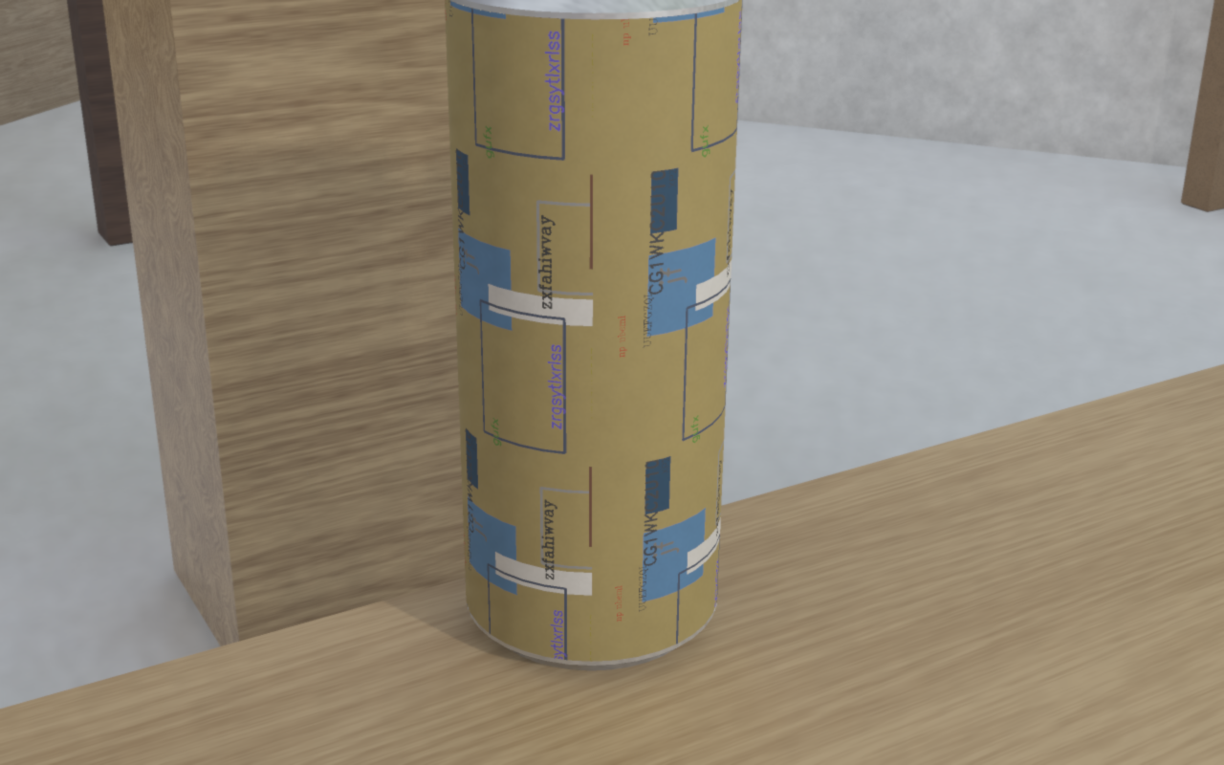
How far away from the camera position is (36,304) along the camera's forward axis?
248.8 centimetres

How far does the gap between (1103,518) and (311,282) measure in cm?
111.5

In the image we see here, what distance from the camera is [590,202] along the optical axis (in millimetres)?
259

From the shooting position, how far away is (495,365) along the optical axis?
27.8cm

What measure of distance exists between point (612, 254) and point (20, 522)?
67.88 inches

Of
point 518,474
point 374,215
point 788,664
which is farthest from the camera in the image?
point 374,215

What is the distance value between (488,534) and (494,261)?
0.057 meters

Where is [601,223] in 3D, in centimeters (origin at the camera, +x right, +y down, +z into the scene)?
(-0.2, -2.7, 26.0)

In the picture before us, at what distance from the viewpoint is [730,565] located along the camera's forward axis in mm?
340

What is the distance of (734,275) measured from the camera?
264.3 cm

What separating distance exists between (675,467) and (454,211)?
6.3 cm

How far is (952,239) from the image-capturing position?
9.308ft

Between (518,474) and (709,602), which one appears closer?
(518,474)

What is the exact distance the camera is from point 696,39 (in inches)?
9.99

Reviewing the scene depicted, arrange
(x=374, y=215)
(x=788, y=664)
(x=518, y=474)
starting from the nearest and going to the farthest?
(x=518, y=474) → (x=788, y=664) → (x=374, y=215)

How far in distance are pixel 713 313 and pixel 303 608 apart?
1.304 metres

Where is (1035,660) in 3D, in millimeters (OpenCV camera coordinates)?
(86, 56, 307)

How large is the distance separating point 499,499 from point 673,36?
0.094 meters

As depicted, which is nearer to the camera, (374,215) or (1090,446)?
(1090,446)

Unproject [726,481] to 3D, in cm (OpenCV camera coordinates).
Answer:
(14.6, 12.6, 193.4)

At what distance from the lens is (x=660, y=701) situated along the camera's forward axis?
293mm

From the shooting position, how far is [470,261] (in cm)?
27.5
